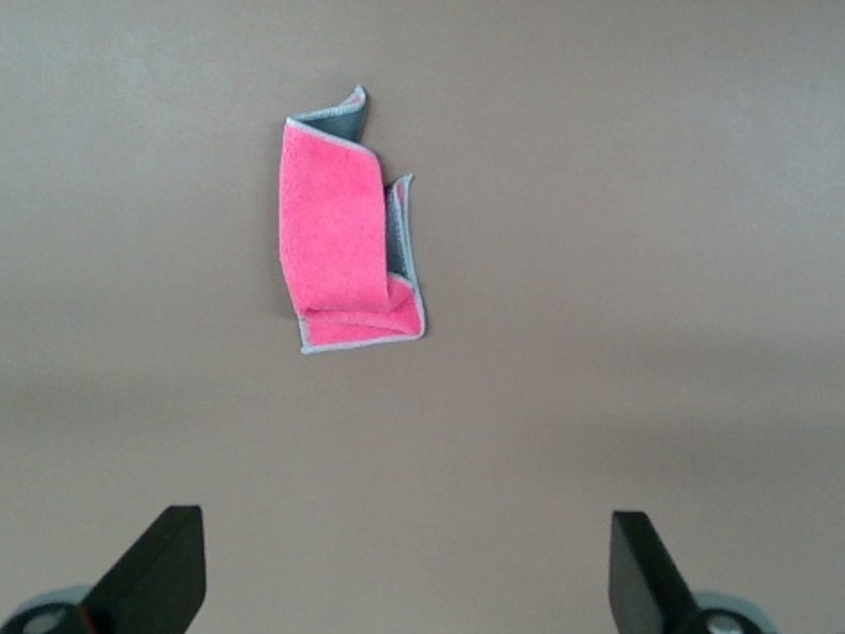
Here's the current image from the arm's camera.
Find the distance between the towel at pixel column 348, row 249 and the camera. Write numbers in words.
Fifty-four centimetres.
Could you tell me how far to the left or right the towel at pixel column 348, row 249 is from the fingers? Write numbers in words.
Left: seven centimetres.
